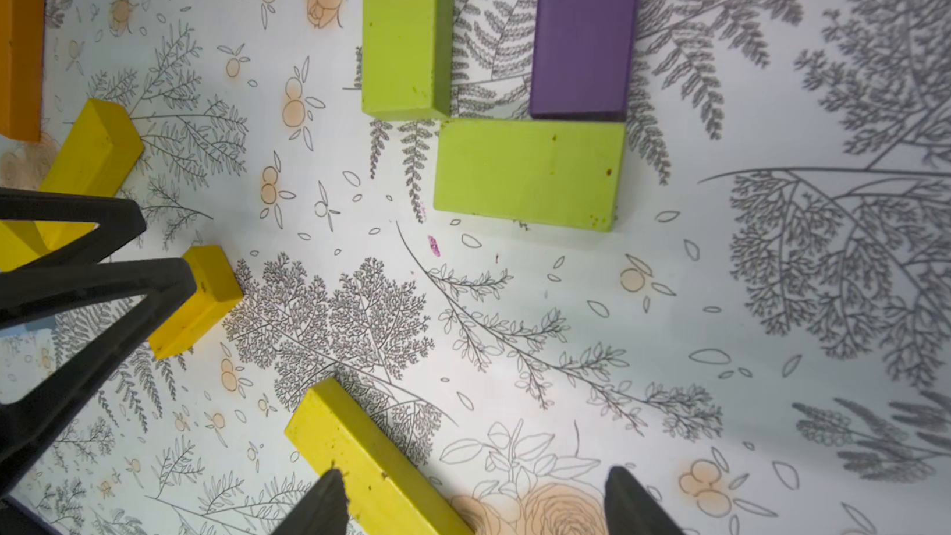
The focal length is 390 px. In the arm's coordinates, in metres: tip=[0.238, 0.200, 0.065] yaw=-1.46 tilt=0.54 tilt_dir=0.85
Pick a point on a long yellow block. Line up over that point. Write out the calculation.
Long yellow block: pixel (383, 482)
Where the gripper would land: (527, 401)
Error right in the image: about -0.054 m
Error up in the image: about -0.034 m
Image right, in the arm's axes = (cos(yaw), sin(yaw)) = (cos(-1.46), sin(-1.46)) = (0.111, -0.994)
Image up, in the arm's axes = (-sin(yaw), cos(yaw)) = (0.994, 0.111)
Move = error right * image right + error up * image up = -0.054 * (0.111, -0.994) + (-0.034) * (0.994, 0.111) = (-0.040, 0.050) m
Target = tip + move = (0.238, 0.200) + (-0.040, 0.050) = (0.198, 0.250) m
Length of the move = sqrt((-0.040)^2 + 0.050^2) = 0.064 m
Lined up before the move (within 0.02 m)? 0.064 >= 0.02, so no
